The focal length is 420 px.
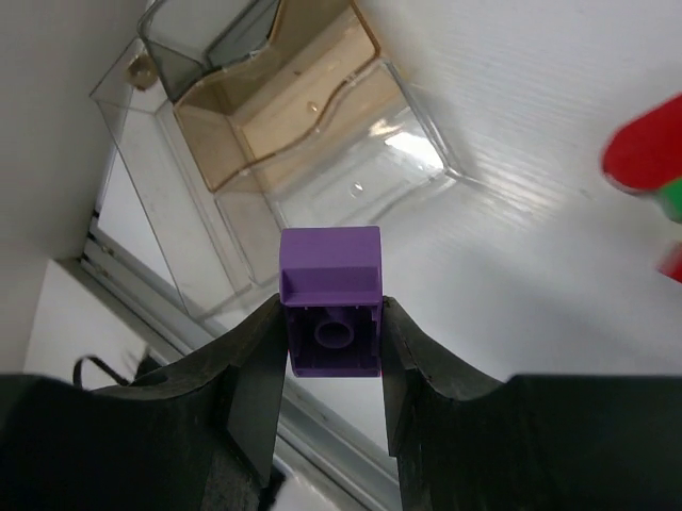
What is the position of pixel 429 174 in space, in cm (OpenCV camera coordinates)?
(5.7, -5.7, 30.2)

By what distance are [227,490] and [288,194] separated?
0.965 feet

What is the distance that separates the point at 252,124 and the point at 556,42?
0.796 ft

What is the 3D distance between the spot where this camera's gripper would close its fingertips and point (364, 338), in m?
0.02

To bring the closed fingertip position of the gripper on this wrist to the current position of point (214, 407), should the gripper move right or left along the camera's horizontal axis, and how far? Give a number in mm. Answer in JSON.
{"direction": "left", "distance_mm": 16}

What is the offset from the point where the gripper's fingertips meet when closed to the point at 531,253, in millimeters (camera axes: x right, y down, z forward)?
(125, -18, 126)

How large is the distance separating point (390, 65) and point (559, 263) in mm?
164

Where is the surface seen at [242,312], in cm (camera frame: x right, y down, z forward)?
(-10.0, 5.6, 38.9)

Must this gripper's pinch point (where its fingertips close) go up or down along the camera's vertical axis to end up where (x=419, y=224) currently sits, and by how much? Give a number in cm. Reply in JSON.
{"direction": "up", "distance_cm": 4.0}

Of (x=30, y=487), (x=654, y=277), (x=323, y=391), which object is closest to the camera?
(x=30, y=487)

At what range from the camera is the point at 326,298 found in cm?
13.0

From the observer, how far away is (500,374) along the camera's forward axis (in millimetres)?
289

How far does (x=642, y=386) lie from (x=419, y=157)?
283mm

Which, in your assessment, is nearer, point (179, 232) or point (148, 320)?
point (179, 232)

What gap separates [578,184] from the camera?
26.1 cm

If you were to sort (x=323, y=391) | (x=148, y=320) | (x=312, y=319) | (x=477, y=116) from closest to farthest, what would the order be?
1. (x=312, y=319)
2. (x=477, y=116)
3. (x=323, y=391)
4. (x=148, y=320)

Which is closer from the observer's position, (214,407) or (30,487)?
(30,487)

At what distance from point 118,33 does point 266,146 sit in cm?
24.2

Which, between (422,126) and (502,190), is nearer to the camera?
(502,190)

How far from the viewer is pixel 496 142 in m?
0.28

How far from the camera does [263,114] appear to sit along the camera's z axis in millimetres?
361

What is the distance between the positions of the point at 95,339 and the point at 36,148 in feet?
0.72

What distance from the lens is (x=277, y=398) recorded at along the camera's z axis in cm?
12.3

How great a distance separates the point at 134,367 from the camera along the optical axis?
451 mm

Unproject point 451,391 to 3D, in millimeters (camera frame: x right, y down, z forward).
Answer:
(16, 23, 68)

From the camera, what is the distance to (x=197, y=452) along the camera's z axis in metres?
0.06

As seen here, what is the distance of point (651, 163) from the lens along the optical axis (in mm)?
216
